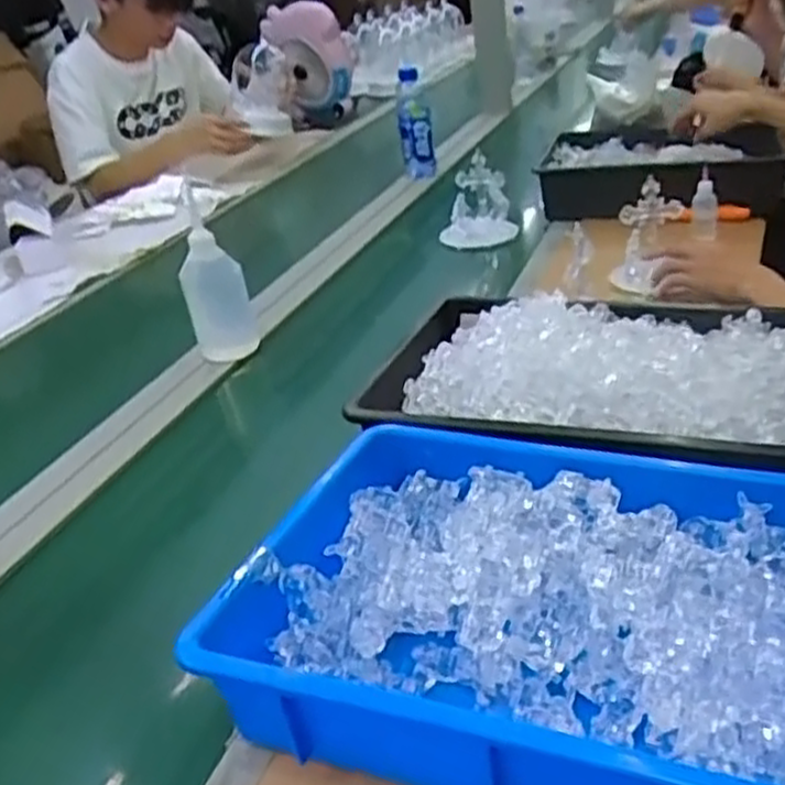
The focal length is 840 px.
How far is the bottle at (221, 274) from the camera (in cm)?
107.9
